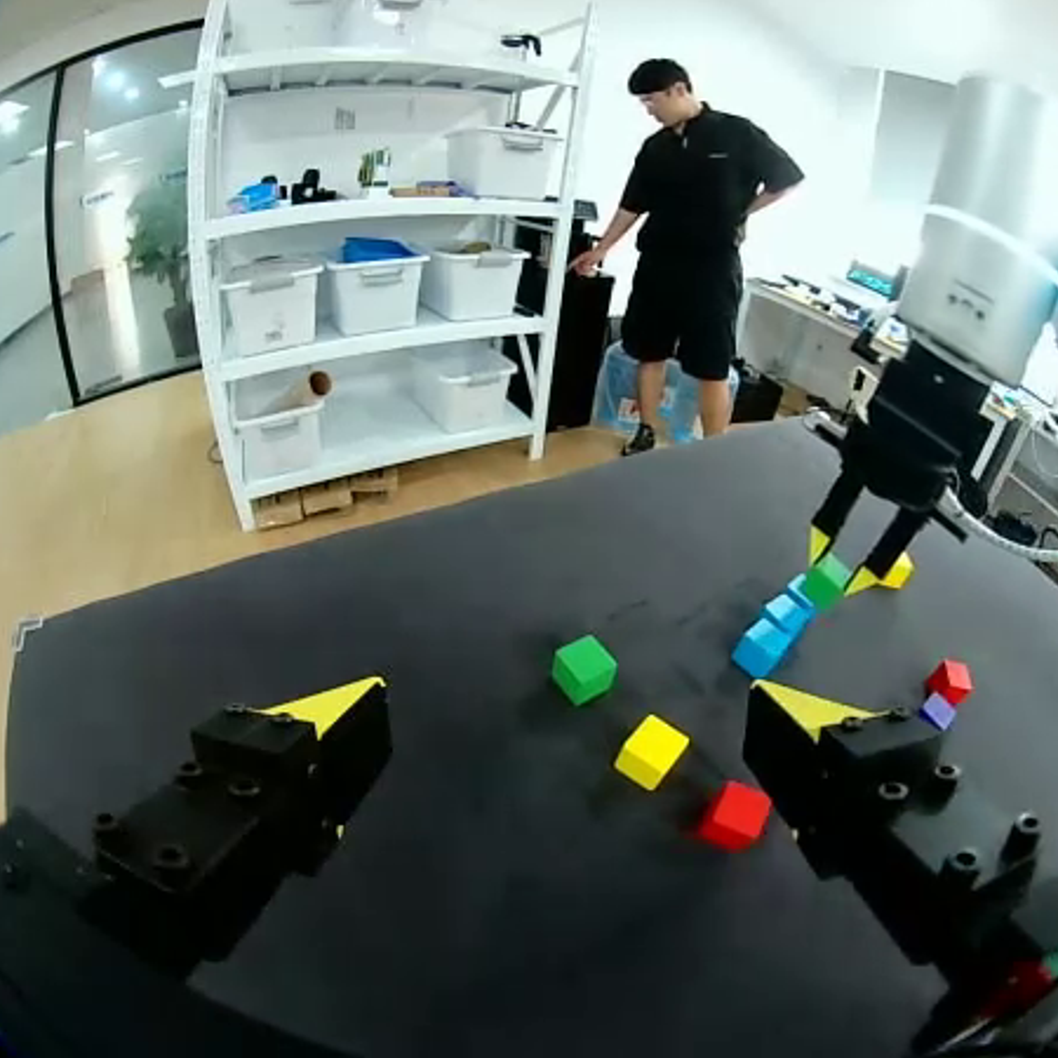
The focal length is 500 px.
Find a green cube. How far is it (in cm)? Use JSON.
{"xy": [581, 666], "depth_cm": 30.4}
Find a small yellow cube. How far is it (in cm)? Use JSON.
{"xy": [650, 753], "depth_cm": 25.7}
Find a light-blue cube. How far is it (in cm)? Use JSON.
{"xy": [765, 643], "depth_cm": 33.5}
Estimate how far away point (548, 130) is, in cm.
119.7
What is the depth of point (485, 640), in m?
0.343
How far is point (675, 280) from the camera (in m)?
1.474
